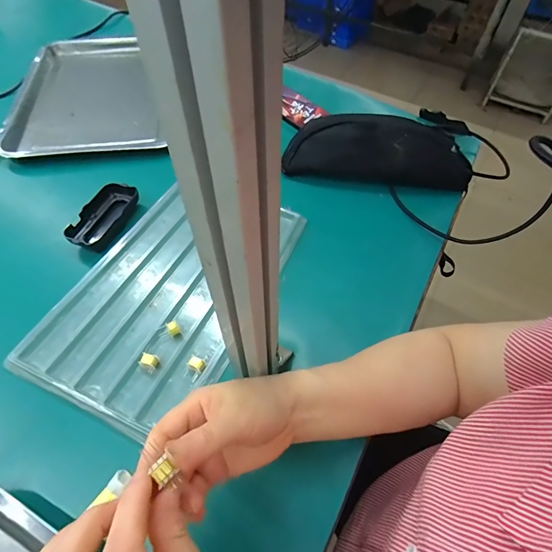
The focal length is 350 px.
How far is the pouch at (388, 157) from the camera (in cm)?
54.8
